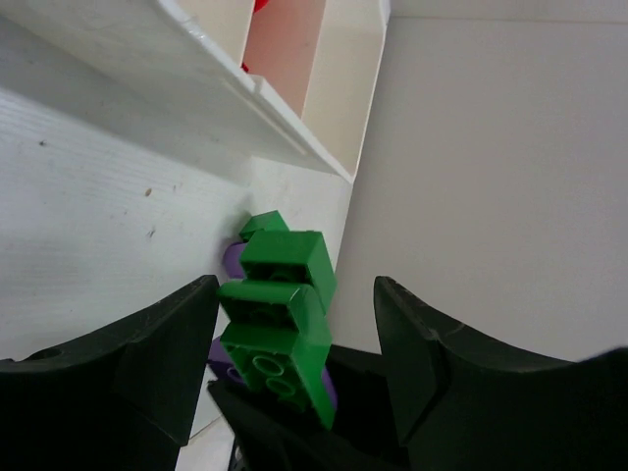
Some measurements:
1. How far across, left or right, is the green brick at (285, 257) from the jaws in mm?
The left/right gap between the gripper fingers and the green brick at (285, 257) measures 6 millimetres left.
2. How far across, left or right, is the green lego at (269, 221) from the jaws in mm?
The left/right gap between the gripper fingers and the green lego at (269, 221) measures 36 millimetres left.
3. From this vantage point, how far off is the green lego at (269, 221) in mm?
The picture puts the green lego at (269, 221) at a depth of 346 millimetres.
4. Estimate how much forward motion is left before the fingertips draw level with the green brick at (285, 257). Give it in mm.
Along where the gripper points, the separation between its tips and the green brick at (285, 257) is 6 millimetres.
